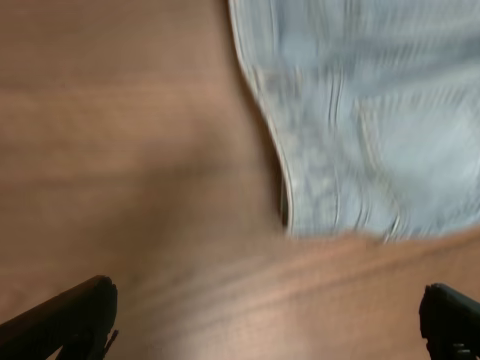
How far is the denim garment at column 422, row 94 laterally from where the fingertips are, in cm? 13.8 centimeters to the right
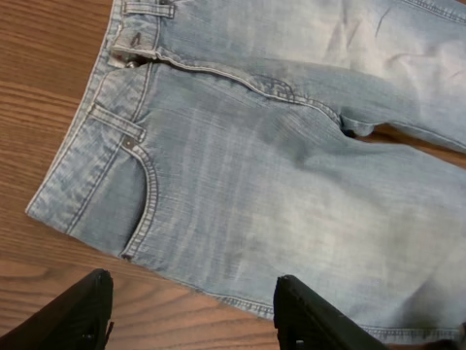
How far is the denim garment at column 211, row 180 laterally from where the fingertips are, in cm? 1.6 centimeters to the right
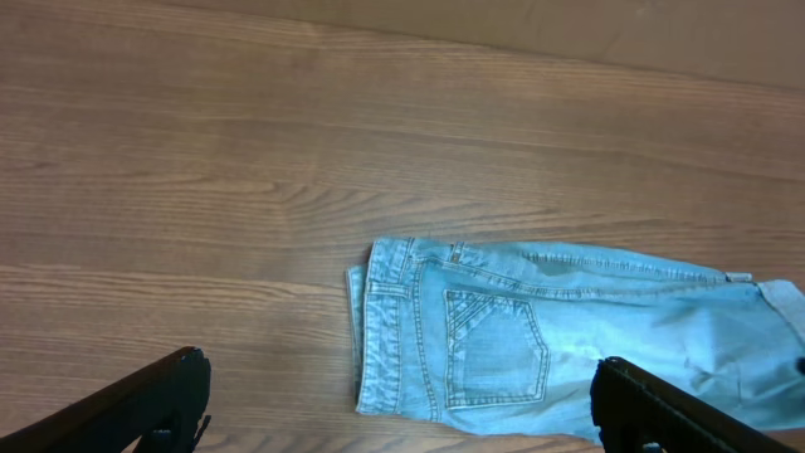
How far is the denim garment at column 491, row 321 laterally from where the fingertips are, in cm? 10.2 centimeters to the right
